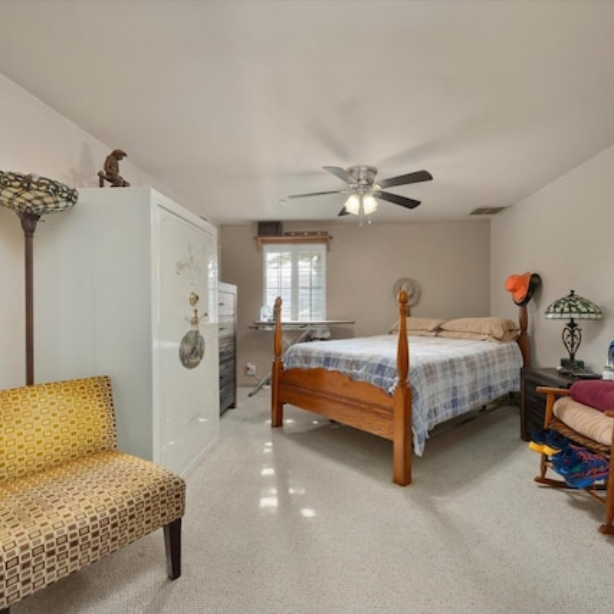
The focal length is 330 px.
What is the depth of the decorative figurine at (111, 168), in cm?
208.5
